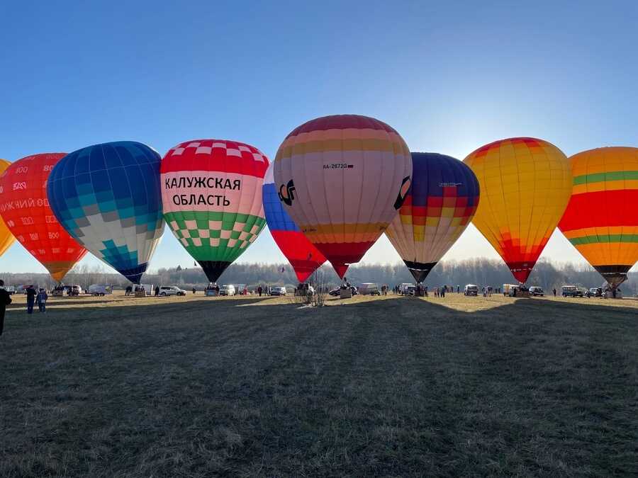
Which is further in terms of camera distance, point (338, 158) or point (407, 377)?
point (338, 158)

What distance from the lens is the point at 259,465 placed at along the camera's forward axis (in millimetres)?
4094

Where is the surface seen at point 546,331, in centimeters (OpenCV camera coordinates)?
(658, 266, 1188)

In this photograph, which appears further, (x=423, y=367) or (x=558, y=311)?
(x=558, y=311)

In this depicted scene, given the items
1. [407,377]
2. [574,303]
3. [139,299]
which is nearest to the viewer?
[407,377]

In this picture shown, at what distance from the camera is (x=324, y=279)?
31.2m

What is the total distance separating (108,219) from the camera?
2761 cm

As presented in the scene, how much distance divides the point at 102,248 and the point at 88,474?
28.0m

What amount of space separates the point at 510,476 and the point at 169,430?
3720 mm

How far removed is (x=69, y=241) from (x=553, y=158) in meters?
37.8

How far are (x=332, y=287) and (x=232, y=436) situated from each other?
39.3 meters

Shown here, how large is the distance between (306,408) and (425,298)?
88.6ft

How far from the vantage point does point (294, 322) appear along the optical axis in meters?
14.9

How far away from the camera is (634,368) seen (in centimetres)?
725

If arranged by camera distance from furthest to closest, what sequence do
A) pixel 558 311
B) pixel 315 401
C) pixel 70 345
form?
pixel 558 311 → pixel 70 345 → pixel 315 401

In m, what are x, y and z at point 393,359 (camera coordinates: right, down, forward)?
(1.57, 2.55, 8.71)

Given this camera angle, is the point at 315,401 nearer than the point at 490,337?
Yes

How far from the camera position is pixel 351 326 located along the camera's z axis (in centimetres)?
1402

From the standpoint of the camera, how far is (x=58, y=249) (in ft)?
110

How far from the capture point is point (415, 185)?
2592 cm

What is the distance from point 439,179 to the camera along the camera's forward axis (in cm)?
2611

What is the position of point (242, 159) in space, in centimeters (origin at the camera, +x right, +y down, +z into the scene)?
(-571, -595, 3083)

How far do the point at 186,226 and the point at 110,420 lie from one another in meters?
25.3
